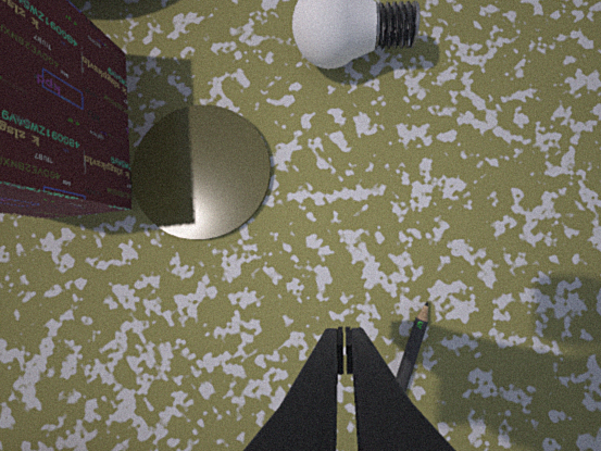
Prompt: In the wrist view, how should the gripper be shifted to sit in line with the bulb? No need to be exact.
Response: Roughly 4 mm right and 166 mm up.

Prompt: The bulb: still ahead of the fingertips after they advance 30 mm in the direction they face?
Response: Yep

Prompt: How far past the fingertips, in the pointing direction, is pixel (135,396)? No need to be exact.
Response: About 51 mm along the axis.

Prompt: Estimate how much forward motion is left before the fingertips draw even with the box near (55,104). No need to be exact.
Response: The box is 19 mm ahead.

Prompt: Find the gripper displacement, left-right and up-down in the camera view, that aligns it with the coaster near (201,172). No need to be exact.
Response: Move 94 mm left and 85 mm up to align with the coaster.

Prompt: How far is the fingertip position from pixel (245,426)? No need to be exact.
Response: 108 mm in a straight line.

